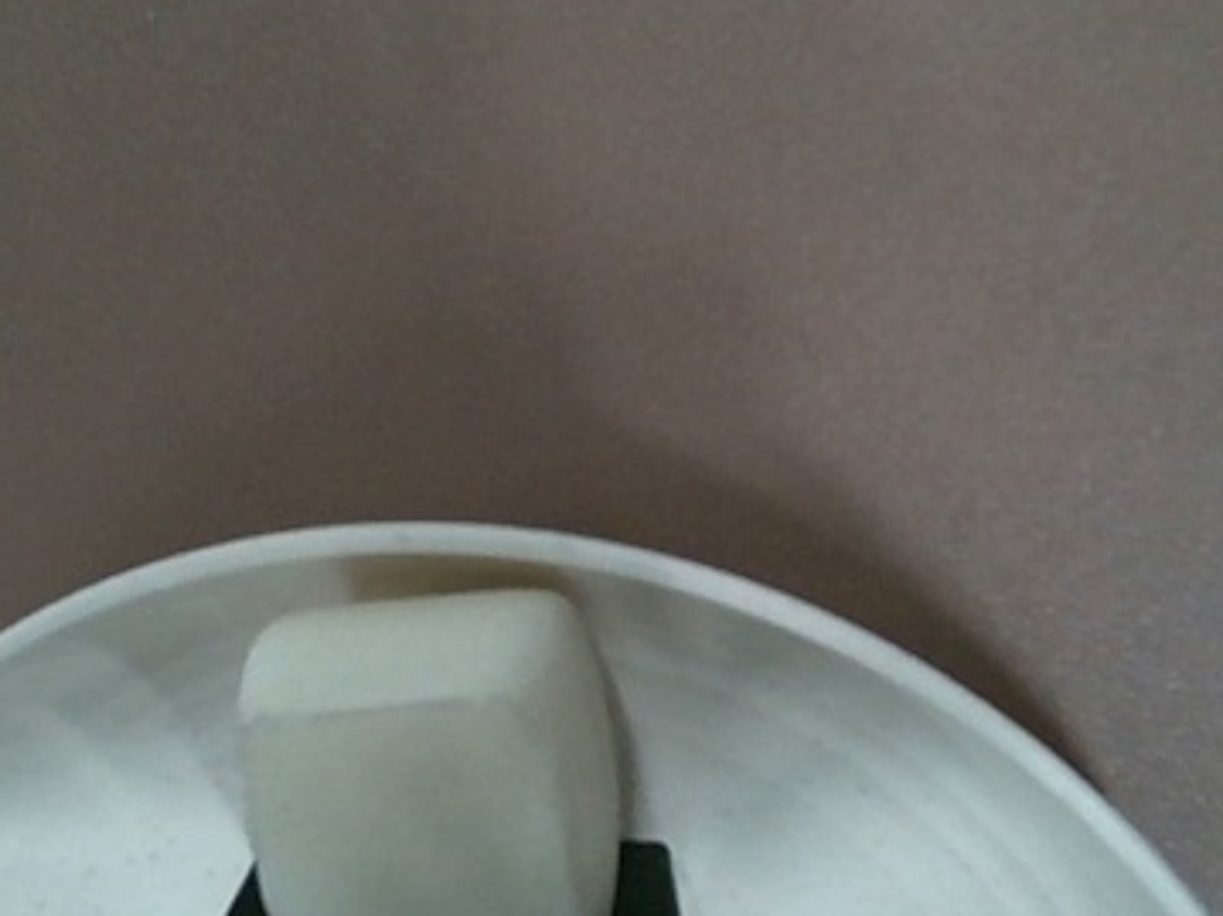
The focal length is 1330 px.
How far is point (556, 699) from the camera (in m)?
0.134
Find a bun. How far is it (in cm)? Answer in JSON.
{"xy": [430, 880], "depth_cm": 13.2}
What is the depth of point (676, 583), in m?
0.145
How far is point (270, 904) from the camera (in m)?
0.134
